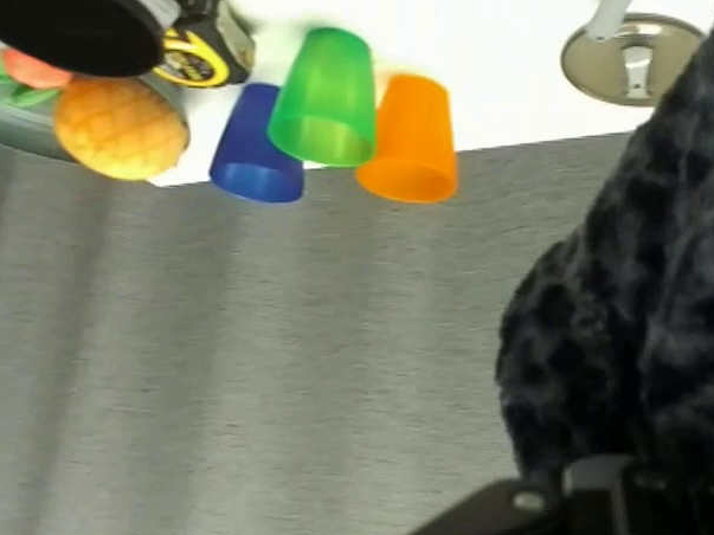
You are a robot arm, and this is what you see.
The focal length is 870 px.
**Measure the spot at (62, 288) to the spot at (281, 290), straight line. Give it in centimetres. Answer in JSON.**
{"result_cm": 31.0}

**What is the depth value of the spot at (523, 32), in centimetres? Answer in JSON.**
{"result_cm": 62.1}

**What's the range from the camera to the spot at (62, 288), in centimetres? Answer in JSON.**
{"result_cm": 120.4}

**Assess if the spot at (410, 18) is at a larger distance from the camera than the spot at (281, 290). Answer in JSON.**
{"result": false}

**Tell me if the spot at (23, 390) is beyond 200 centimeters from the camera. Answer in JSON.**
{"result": false}

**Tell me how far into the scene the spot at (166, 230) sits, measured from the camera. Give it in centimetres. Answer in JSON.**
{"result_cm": 119.0}

